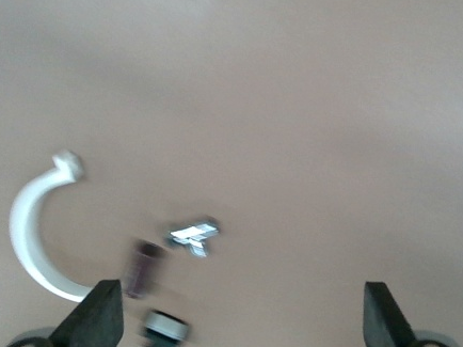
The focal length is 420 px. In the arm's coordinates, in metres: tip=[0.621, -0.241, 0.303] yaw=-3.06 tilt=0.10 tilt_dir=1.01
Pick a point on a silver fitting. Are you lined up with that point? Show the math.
Silver fitting: pixel (193, 235)
Spot straight below the gripper: (276, 158)
Error right in the picture ≈ -0.096 m
Error up in the picture ≈ -0.086 m
Picture right, in the arm's axes = (cos(yaw), sin(yaw)) = (cos(-3.06), sin(-3.06)) = (-0.997, -0.082)
Picture up, in the arm's axes = (-sin(yaw), cos(yaw)) = (0.082, -0.997)
Move = error right × picture right + error up × picture up = -0.096 × (-0.997, -0.082) + (-0.086) × (0.082, -0.997) = (0.089, 0.094) m
New position = tip + move = (0.621, -0.241) + (0.089, 0.094) = (0.710, -0.147) m
Distance to move = √(0.089² + 0.094²) = 0.129 m
Lined up (within 0.02 m)? 0.129 ≥ 0.02, so no
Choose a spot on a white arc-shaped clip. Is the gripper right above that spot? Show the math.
White arc-shaped clip: pixel (32, 235)
Spot straight below the gripper: (276, 158)
Error right in the picture ≈ -0.299 m
Error up in the picture ≈ -0.093 m
Picture right, in the arm's axes = (cos(yaw), sin(yaw)) = (cos(-3.06), sin(-3.06)) = (-0.997, -0.082)
Picture up, in the arm's axes = (-sin(yaw), cos(yaw)) = (0.082, -0.997)
Move = error right × picture right + error up × picture up = -0.299 × (-0.997, -0.082) + (-0.093) × (0.082, -0.997) = (0.290, 0.117) m
New position = tip + move = (0.621, -0.241) + (0.290, 0.117) = (0.911, -0.124) m
Distance to move = √(0.290² + 0.117²) = 0.313 m
Lined up (within 0.02 m)? 0.313 ≥ 0.02, so no
